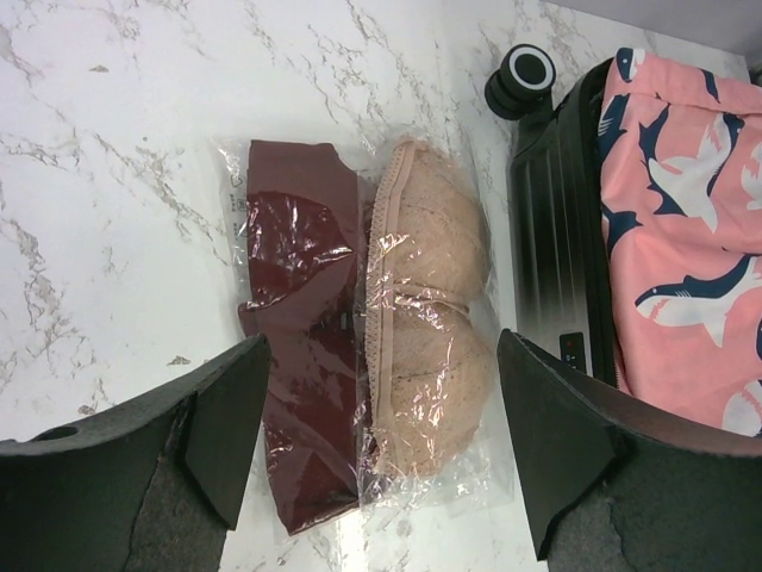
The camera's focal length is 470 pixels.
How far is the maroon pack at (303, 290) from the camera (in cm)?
34.1
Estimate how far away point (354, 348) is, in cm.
33.2
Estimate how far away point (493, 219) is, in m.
0.453
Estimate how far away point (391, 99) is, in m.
0.439
